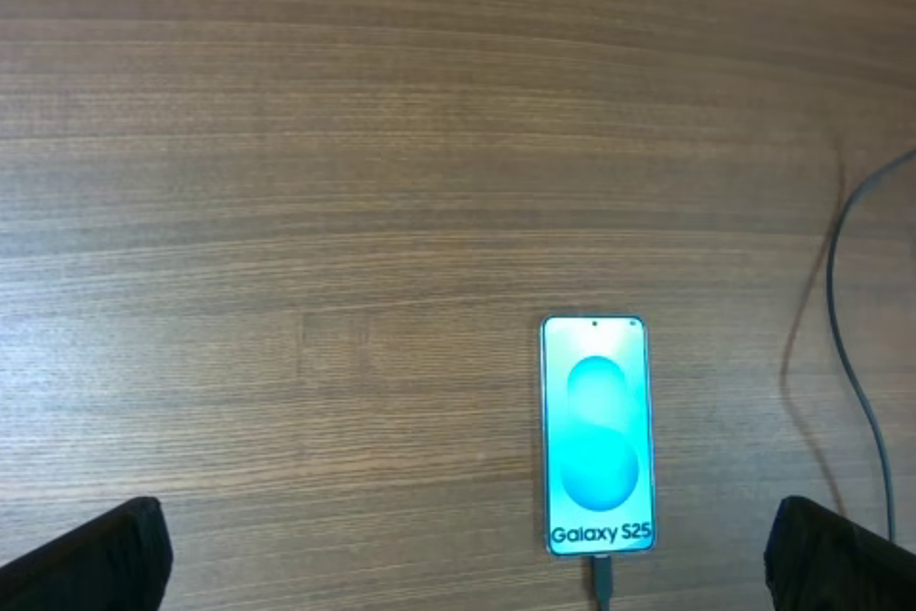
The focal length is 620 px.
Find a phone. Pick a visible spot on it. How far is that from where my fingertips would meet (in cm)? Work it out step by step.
Where the fingertips would meet: pixel (467, 530), depth: about 9.5 cm
Phone: pixel (593, 347), depth: about 39.2 cm
Ahead = object depth - fingertip depth = 39.2 - 9.5 = 29.7 cm
Right of the fingertips: about 7.7 cm
Down from the fingertips: about -1.1 cm
Total distance = sqrt(ahead^2 + right^2 + down^2) = sqrt(29.7^2 + 7.7^2 + (-1.1)^2) = 30.7 cm
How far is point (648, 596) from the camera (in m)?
0.39
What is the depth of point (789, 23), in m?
0.47
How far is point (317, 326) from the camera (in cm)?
36.8
